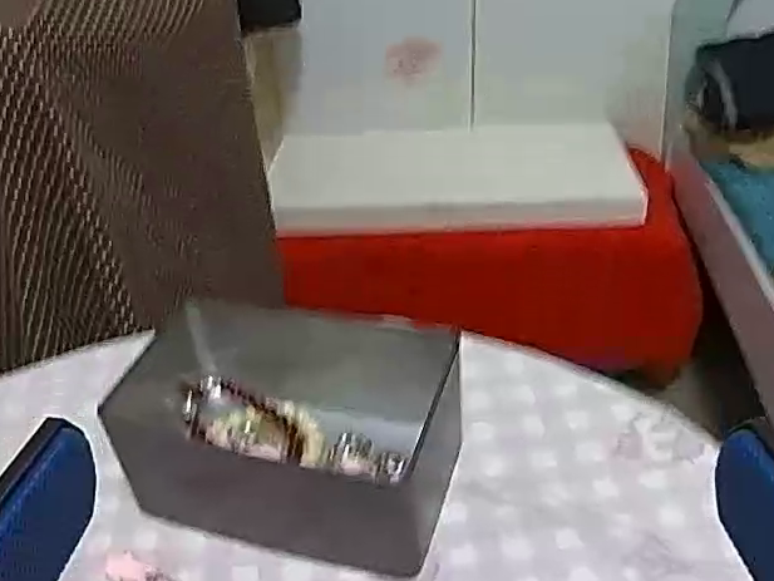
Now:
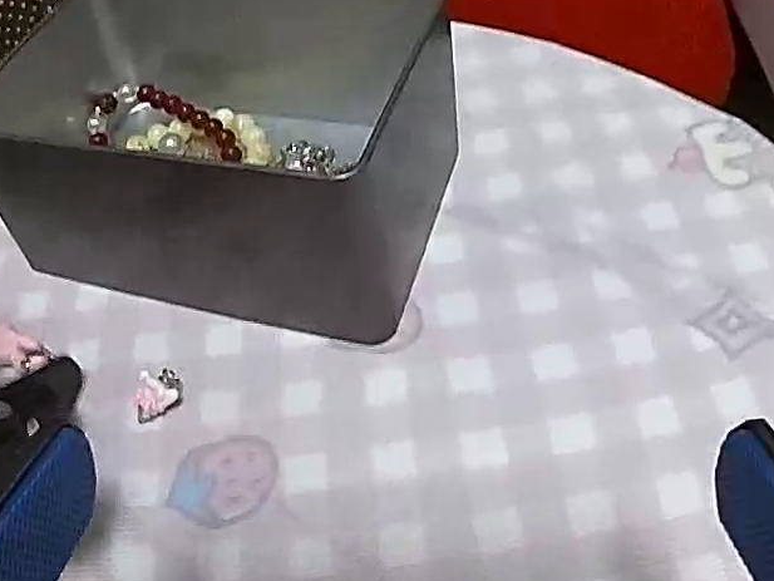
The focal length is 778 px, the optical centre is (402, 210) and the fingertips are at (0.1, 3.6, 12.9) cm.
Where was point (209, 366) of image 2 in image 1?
out of view
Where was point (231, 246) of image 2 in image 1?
[303, 511]
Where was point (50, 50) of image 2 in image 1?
[158, 353]
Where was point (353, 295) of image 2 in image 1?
[393, 546]
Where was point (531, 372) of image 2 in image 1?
out of view
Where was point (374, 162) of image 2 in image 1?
[415, 468]
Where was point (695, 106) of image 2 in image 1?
[637, 399]
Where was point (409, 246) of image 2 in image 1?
[429, 511]
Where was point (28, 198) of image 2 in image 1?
[144, 464]
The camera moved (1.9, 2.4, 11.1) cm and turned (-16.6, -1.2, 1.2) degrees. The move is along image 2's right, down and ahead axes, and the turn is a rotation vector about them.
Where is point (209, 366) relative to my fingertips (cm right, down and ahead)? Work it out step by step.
In image 1: out of view, so can't triangulate
Depth ≈ 22.7 cm
Right of the camera ≈ -5.8 cm
Down from the camera ≈ 4.7 cm
From the fingertips = (right, down, depth) − fingertips = (-5.8, 4.7, 22.7) − (0.1, 3.6, 12.9) = (-5.9, 1.1, 9.8) cm
Would closing now pinch that exact spot? no
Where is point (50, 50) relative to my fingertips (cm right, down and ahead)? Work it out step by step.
In image 1: (158, 353)
Lens distortion: too large to triangulate
Depth ≈ 25.6 cm
Right of the camera ≈ -12.7 cm
Down from the camera ≈ -5.8 cm
From the fingertips = (right, down, depth) − fingertips = (-12.7, -5.8, 25.6) − (0.1, 3.6, 12.9) = (-12.8, -9.4, 12.7) cm
Would closing now pinch that exact spot? no
